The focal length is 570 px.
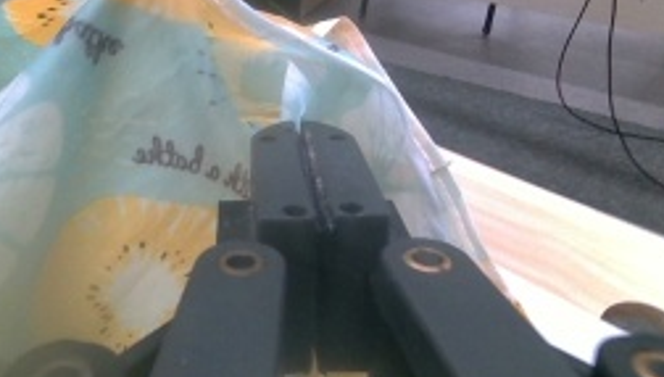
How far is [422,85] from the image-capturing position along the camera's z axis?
1648 millimetres

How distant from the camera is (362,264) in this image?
8.2cm

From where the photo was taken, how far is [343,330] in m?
0.084

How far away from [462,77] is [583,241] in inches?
50.59

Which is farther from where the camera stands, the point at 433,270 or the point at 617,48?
the point at 617,48

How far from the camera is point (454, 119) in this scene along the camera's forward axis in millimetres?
1534

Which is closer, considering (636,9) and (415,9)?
(636,9)

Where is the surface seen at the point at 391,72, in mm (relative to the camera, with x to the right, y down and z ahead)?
(169, -342, 1701)

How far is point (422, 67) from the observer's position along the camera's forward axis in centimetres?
170.9

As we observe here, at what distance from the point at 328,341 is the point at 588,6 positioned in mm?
1486

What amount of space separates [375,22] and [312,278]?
1.918m

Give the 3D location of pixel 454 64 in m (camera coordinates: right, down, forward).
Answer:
(0.349, -0.362, 1.703)

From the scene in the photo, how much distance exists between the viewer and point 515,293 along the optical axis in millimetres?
388

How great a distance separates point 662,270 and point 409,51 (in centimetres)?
143.7

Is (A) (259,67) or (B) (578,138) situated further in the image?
(B) (578,138)

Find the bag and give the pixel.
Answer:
(85, 217)

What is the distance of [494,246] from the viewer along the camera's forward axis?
1.439ft

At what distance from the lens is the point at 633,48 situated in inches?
66.54
